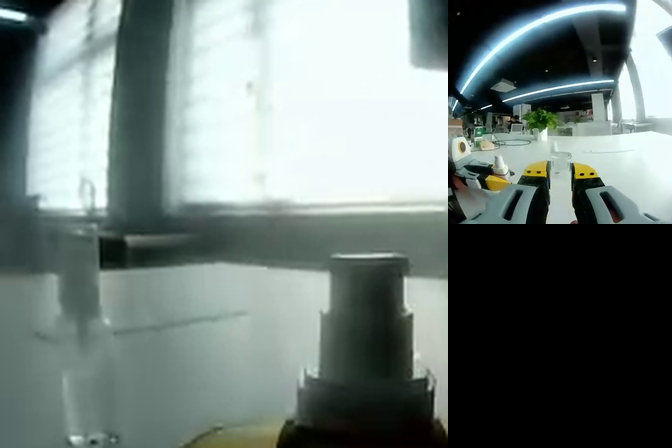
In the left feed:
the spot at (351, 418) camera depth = 89mm
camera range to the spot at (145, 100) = 2588mm
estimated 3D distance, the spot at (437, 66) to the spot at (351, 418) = 965mm
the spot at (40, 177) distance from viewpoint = 3756mm
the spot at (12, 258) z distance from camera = 1130mm
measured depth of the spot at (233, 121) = 2078mm
